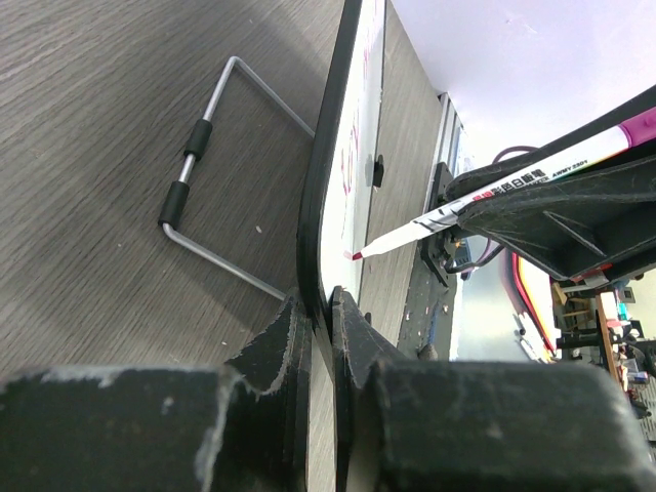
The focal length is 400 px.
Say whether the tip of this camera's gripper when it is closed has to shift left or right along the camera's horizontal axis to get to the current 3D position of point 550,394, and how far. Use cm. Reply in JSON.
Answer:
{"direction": "right", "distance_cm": 2.1}

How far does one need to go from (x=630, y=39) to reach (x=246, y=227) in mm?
662

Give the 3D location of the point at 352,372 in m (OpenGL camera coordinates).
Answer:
(0.004, -0.022, -0.073)

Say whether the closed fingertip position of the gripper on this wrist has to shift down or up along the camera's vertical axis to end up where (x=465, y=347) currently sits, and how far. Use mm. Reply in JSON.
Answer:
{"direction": "down", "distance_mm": 112}

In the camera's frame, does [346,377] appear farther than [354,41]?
No

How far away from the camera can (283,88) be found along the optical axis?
1.080 feet

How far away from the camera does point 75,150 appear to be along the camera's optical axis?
18.6 cm

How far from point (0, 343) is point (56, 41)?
14.1cm

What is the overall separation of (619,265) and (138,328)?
0.785 feet

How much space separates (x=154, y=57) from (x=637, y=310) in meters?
3.638

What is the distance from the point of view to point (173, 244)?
0.217m

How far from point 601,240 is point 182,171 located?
22.1 centimetres

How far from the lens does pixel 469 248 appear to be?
1.997 feet

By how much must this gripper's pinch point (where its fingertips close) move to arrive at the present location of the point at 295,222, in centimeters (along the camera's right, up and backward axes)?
(-2.2, 3.7, -15.4)

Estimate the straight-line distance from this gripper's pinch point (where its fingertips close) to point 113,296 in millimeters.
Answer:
103

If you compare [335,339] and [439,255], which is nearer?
[335,339]

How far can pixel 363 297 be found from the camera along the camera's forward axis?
355 millimetres

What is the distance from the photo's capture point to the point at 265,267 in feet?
0.879

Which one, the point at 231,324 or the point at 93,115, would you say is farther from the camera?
the point at 231,324

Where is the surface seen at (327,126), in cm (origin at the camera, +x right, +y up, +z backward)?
(0.0, 3.4, -11.1)

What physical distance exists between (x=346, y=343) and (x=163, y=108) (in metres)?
0.200

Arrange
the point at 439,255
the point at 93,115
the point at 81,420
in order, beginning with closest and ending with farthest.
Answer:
the point at 81,420, the point at 93,115, the point at 439,255

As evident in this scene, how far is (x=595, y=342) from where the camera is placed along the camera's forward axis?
286.4cm

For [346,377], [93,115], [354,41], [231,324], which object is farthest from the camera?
[231,324]

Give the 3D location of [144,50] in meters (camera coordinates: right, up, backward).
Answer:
(-0.106, 0.113, -0.229)

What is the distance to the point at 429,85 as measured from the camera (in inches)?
26.44

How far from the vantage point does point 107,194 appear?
0.635 feet
